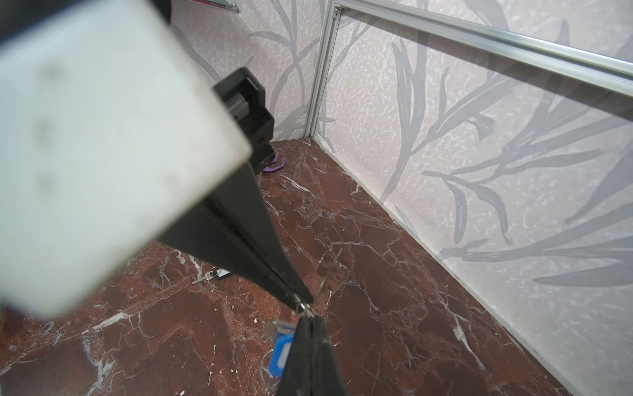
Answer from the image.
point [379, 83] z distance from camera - 23.7 in
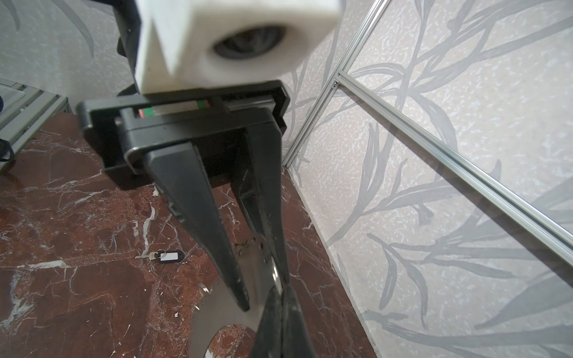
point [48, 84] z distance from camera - 20.6 in
